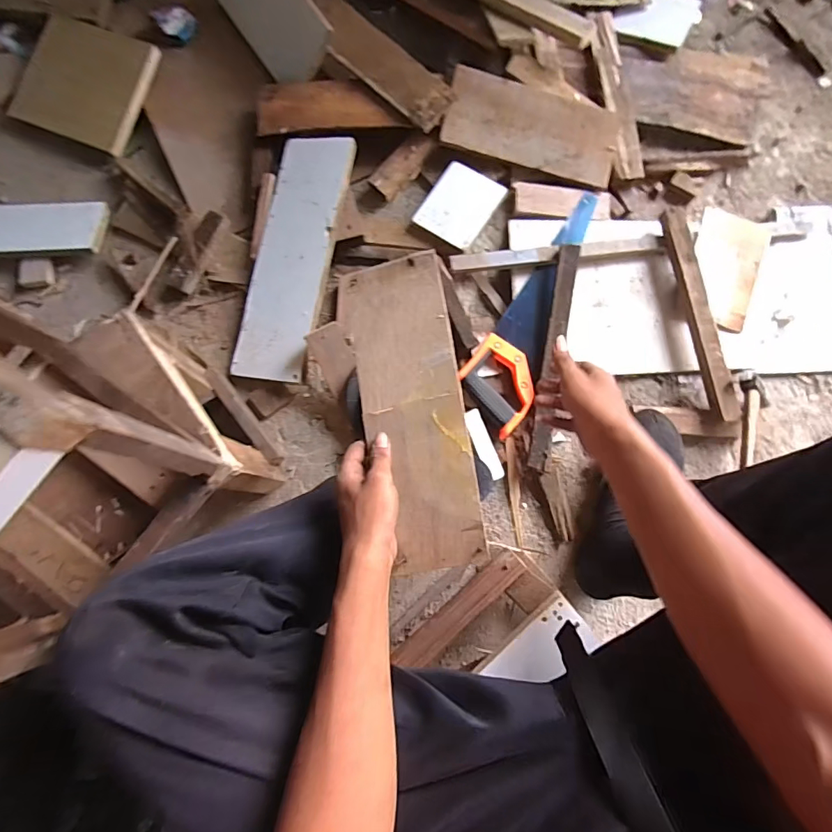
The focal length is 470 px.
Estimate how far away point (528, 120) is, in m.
0.786
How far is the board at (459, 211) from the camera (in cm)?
78.1
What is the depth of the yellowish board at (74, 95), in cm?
83.9
